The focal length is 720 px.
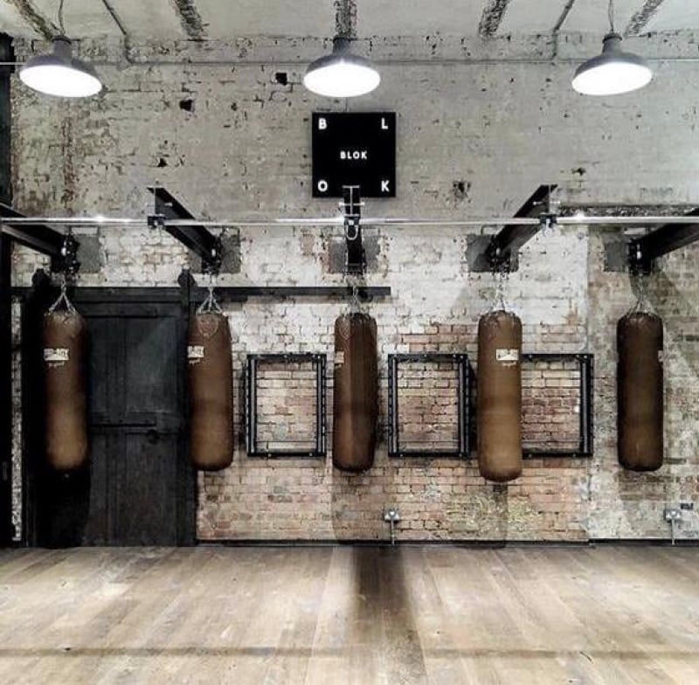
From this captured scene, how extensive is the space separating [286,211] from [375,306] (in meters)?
1.02

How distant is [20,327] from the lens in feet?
18.4

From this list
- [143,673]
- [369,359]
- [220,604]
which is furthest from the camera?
[369,359]

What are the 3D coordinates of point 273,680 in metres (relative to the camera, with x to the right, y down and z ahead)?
(-0.33, 1.46, 3.11)

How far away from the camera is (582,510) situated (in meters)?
5.54

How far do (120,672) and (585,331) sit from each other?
13.2ft

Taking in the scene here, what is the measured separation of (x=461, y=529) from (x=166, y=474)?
2322 millimetres

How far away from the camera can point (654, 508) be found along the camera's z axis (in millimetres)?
5539

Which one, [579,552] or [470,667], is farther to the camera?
[579,552]

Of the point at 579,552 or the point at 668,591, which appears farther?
the point at 579,552

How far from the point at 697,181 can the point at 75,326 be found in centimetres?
486

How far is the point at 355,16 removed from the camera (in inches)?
210

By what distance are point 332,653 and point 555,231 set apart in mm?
3655

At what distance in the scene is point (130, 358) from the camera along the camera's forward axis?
562cm

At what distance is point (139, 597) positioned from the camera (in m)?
4.28

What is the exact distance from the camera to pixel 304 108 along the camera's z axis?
567 cm

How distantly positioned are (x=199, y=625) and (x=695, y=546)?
3.82m

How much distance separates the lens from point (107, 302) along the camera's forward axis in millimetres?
5629

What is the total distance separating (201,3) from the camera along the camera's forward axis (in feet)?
16.8

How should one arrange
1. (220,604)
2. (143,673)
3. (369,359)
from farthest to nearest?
1. (369,359)
2. (220,604)
3. (143,673)

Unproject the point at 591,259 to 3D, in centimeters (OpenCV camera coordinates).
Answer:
(188, -65, 562)

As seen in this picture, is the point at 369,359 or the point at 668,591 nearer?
the point at 668,591

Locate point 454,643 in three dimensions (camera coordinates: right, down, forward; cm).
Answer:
(52, 148, 354)
